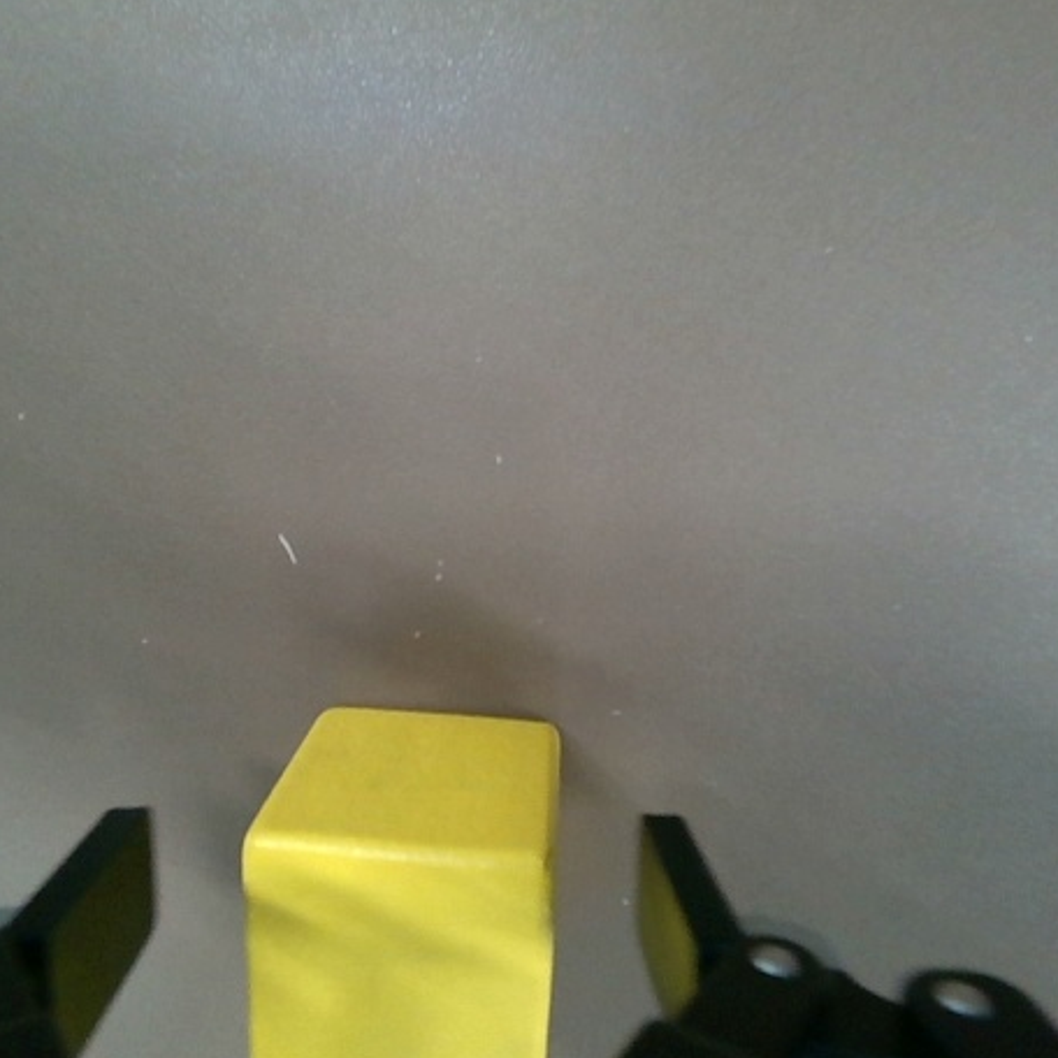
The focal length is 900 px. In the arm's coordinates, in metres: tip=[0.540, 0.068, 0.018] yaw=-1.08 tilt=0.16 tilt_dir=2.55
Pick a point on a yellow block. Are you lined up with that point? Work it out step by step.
Yellow block: at (397, 859)
Where the gripper would land: (403, 843)
Error right in the picture ≈ 0.004 m
Error up in the picture ≈ 0.012 m
Picture right, in the arm's axes = (cos(yaw), sin(yaw)) = (cos(-1.08), sin(-1.08)) = (0.471, -0.882)
Picture up, in the arm's axes = (-sin(yaw), cos(yaw)) = (0.882, 0.471)
Move = error right · picture right + error up · picture up = 0.004 · (0.471, -0.882) + 0.012 · (0.882, 0.471) = (0.012, 0.002) m
Target = tip + move = (0.540, 0.068) + (0.012, 0.002) = (0.552, 0.070) m
Length of the move = √(0.012² + 0.002²) = 0.012 m
Lined up (within 0.02 m)? 0.012 < 0.02, so yes
